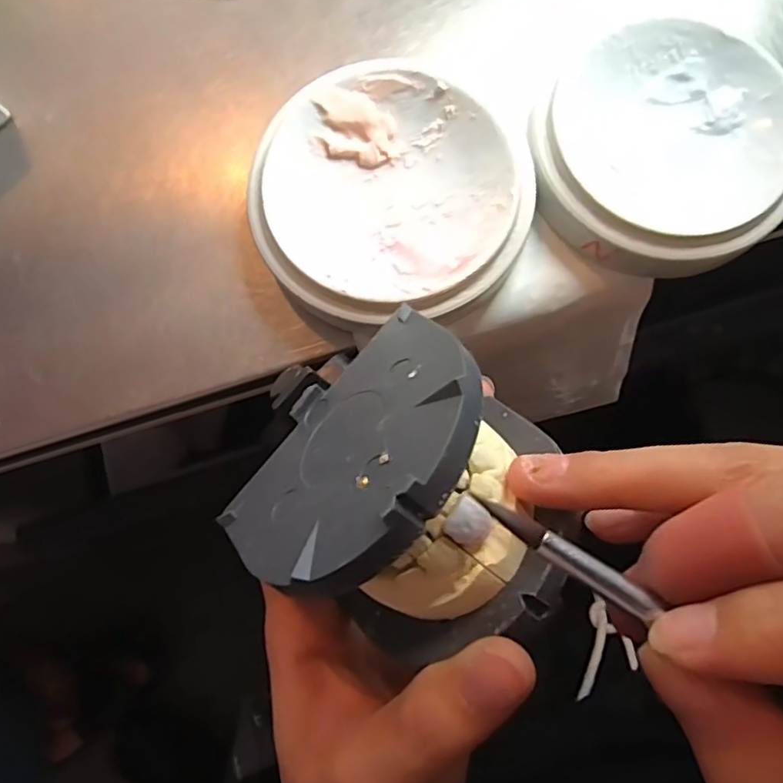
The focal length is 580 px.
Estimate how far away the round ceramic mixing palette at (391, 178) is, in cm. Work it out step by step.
Endpoints: (247, 192), (535, 192)
Real size ≈ 9.7 cm
Size in pixels = 535 − 247 = 288 px
Distance = focal length × real size ÷ size in pixels = 580 × 9.7 ÷ 288 = 19.5 cm
